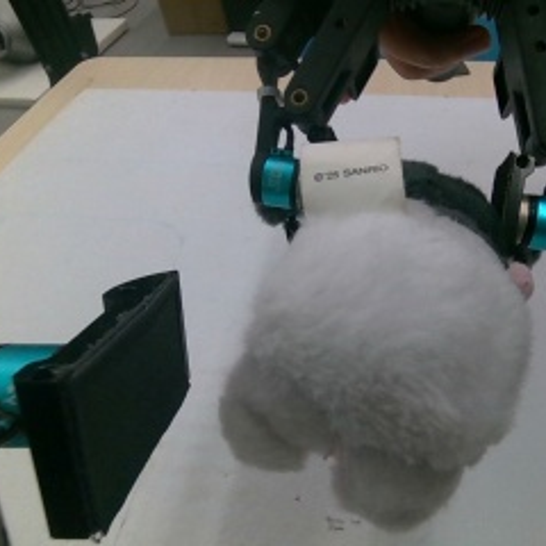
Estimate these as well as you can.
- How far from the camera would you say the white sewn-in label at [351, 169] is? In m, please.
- 0.085 meters
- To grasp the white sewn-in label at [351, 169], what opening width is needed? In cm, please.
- 1.8 centimeters
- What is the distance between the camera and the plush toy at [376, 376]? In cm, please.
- 7.2 centimeters
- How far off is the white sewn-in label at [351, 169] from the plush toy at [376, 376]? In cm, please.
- 3.6 centimeters
